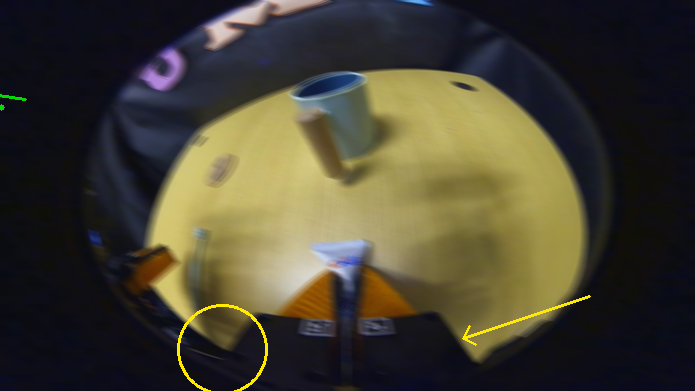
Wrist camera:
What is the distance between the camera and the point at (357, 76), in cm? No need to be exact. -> 14 centimetres
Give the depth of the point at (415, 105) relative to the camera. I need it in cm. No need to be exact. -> 24 centimetres
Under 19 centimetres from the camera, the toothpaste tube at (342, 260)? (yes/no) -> yes
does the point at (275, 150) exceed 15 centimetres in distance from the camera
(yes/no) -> yes
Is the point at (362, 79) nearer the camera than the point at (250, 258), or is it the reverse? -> the point at (362, 79)
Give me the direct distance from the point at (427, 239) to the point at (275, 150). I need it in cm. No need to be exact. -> 26 centimetres
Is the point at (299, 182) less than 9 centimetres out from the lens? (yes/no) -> no
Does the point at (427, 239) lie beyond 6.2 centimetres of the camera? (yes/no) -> yes
